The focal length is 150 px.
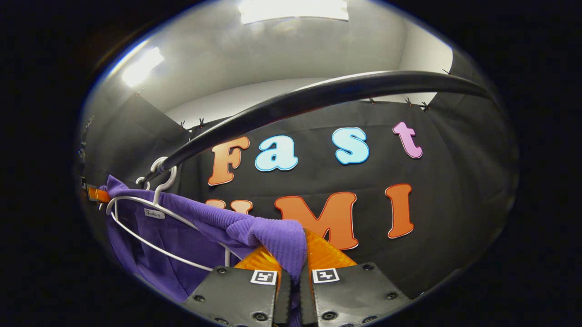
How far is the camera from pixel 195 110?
1.777 metres

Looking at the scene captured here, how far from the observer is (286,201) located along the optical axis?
2.160 feet

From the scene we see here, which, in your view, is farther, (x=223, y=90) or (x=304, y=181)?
(x=223, y=90)

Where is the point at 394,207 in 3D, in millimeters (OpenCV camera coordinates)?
(492, 222, 547)

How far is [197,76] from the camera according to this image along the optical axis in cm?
140.4

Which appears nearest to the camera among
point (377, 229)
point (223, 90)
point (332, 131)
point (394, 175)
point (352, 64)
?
point (377, 229)

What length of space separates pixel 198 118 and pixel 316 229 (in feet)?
6.962

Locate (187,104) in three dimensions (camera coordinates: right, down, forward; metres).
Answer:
(-1.944, -1.314, 1.954)

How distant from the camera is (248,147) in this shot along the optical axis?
84.3cm

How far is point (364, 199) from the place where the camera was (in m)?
0.595

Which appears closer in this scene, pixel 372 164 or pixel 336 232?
pixel 336 232

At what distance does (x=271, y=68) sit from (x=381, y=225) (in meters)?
2.150

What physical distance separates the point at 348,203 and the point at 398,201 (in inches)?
10.74

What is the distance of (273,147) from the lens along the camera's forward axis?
807 millimetres

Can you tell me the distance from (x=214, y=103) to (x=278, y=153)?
5.640ft

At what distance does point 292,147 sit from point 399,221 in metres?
0.720

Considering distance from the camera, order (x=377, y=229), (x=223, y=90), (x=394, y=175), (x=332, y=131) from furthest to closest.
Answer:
(x=223, y=90) → (x=332, y=131) → (x=394, y=175) → (x=377, y=229)

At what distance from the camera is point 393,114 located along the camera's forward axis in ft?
2.490

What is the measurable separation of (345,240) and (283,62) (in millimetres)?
2094

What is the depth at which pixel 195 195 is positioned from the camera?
2.561 ft

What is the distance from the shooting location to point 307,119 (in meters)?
0.854

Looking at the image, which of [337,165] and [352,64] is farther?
[352,64]

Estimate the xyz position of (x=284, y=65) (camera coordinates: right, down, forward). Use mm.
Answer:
(-95, -1488, 1456)
